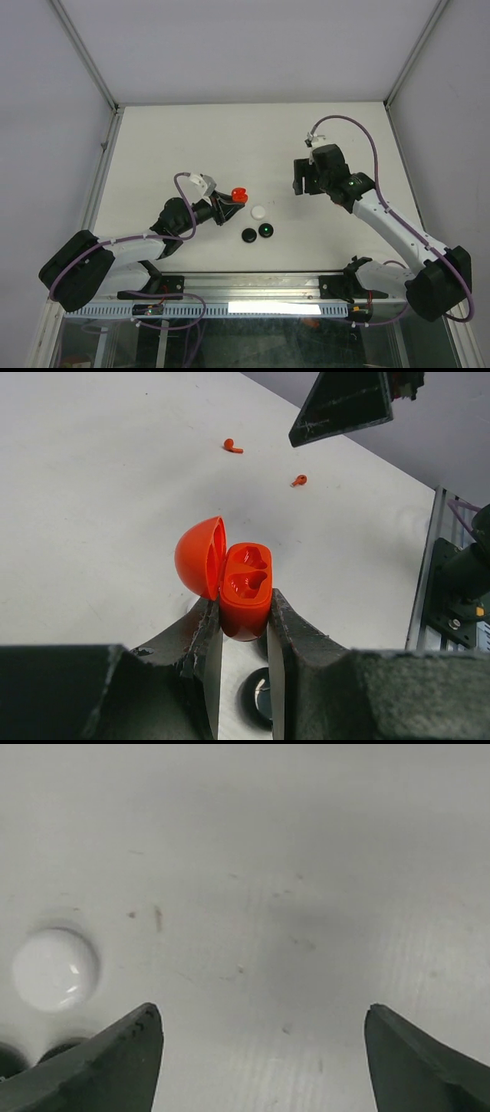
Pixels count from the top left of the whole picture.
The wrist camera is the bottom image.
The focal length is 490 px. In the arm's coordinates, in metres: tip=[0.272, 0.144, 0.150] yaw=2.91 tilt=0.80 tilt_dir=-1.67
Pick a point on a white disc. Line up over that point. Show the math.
White disc: at (57, 969)
Spot straight below the gripper: (297, 968)
Error right in the image ~ -0.135 m
Error up in the image ~ -0.001 m
Image right, in the arm's axes = (cos(yaw), sin(yaw)) = (cos(2.91), sin(2.91)) = (-0.973, 0.230)
Image up, in the arm's axes = (-sin(yaw), cos(yaw)) = (-0.230, -0.973)
Move = error right * image right + error up * image up = -0.135 * (-0.973, 0.230) + (-0.001) * (-0.230, -0.973) = (0.132, -0.030) m
New position = tip + move = (0.272, 0.144) + (0.132, -0.030) = (0.404, 0.114) m
Distance to move = sqrt(0.132**2 + (-0.030)**2) = 0.135 m
Lined up before the move (within 0.02 m)? 0.135 >= 0.02, so no
